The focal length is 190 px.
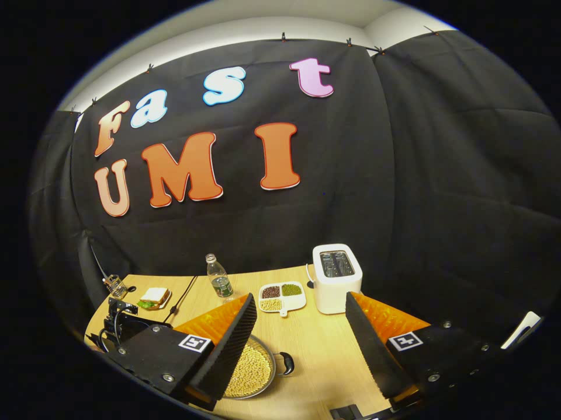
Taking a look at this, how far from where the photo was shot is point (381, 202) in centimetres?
83.6

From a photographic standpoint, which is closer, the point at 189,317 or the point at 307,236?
the point at 189,317

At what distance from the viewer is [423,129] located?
59.4cm

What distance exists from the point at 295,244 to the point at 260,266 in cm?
22.1

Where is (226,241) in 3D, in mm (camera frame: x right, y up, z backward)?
(-258, -165, -851)

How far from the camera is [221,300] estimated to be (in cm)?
56.8

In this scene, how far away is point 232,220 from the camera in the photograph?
0.830 metres

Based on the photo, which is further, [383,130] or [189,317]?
[383,130]

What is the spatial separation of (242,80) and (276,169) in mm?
538

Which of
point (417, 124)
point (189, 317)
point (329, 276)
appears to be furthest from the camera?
point (417, 124)

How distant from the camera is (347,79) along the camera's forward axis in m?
0.692

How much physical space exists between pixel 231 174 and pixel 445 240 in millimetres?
984

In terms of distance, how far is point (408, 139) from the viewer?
696 mm

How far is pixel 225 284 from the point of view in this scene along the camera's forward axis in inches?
22.06

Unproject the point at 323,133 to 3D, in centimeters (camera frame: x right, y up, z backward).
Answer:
(18.5, 39.4, -76.2)

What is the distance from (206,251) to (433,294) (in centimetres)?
113.6

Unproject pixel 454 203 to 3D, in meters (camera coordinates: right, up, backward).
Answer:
(0.697, 0.038, -0.512)

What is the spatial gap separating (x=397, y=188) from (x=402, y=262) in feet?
1.470

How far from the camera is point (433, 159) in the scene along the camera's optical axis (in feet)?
1.921

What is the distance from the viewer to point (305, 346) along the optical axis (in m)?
0.365

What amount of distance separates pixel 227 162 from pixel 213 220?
0.303 metres

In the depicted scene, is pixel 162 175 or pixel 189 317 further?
pixel 162 175

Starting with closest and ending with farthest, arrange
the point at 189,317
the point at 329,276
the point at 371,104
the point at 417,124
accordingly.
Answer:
the point at 329,276
the point at 189,317
the point at 417,124
the point at 371,104
